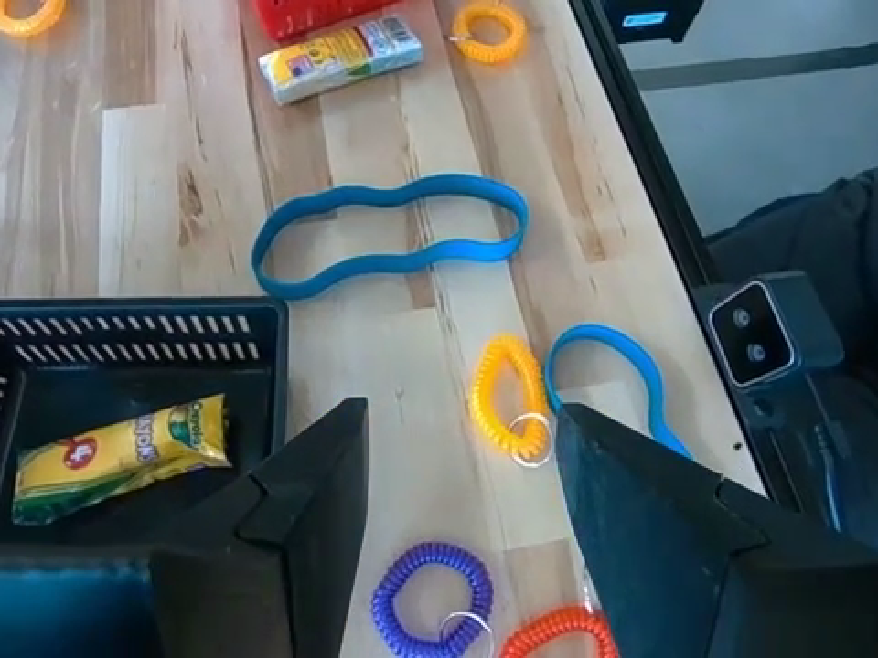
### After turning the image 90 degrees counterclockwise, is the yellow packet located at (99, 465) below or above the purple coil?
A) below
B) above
A

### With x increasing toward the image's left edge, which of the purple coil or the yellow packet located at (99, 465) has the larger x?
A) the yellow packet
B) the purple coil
A

